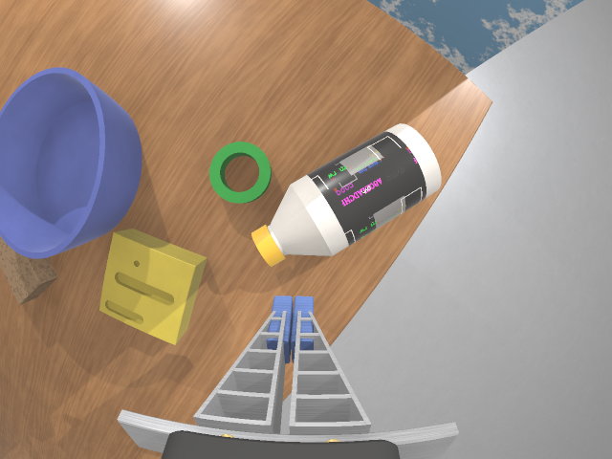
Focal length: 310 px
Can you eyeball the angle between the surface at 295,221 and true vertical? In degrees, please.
around 53 deg
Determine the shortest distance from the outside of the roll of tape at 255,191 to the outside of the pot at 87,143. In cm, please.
around 6.9 cm
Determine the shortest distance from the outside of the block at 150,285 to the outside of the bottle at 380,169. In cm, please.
around 5.0 cm
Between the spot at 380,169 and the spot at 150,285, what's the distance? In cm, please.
around 19.6 cm
